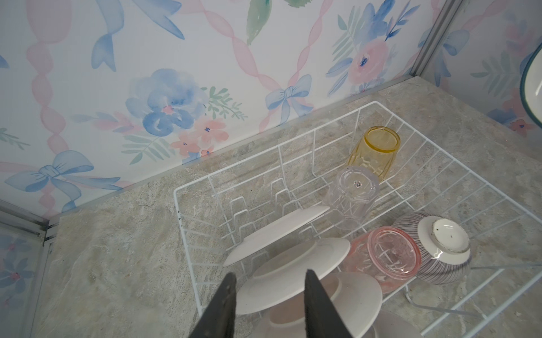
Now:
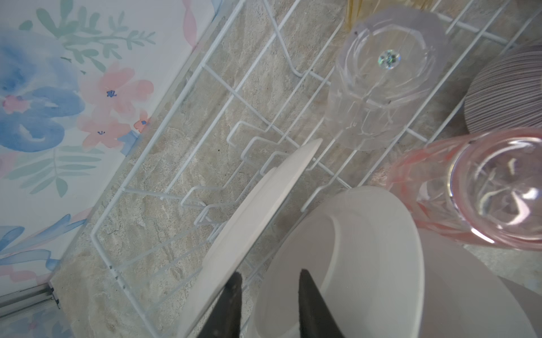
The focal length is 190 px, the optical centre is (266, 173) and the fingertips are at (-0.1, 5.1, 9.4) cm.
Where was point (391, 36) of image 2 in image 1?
[361, 176]
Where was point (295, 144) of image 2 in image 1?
[301, 207]
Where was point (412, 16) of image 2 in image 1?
[370, 174]
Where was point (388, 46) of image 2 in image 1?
[358, 179]
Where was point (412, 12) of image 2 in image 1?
[371, 173]
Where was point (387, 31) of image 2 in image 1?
[359, 174]
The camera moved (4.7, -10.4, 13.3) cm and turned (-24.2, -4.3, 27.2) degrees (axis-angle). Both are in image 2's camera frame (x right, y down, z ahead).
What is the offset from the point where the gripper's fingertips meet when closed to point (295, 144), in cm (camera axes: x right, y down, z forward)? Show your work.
Same point in image 1: (301, 207)
Lens distortion: small, but non-square pixels can throw off triangulation
Depth: about 25.1 cm
Right of the camera: about 3.8 cm
Down from the camera: about -3.6 cm
Offset = (right, down, depth) - fingertips = (3.8, -3.6, 25.1) - (-0.1, 5.1, 9.4) = (3.9, -8.7, 15.7) cm
Would the fingertips close on that exact spot? no
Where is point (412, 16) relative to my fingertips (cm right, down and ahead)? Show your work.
Same point in image 1: (370, 174)
Lens distortion: small
Corrected for the turn = (370, 174) rotated by (24.2, 4.3, -27.2) degrees = (373, 25)
Parallax in x = 373 - 412 = -39 px
Pixels from centre = 373 - 266 = 107 px
Depth = (focal length * move right - pixels from centre * move ahead) / parallax = (190 * 4.7 - 107 * 13.3) / (-39) = (893 - 1423.1) / (-39) = -530.1 / (-39) = 13.6 cm
Right of the camera: about 10.5 cm
Down from the camera: about -10.6 cm
Offset = (right, down, depth) - fingertips = (10.5, -10.6, 13.6) - (-0.1, 5.1, 9.4) = (10.6, -15.7, 4.2) cm
Would the fingertips close on that exact spot? no
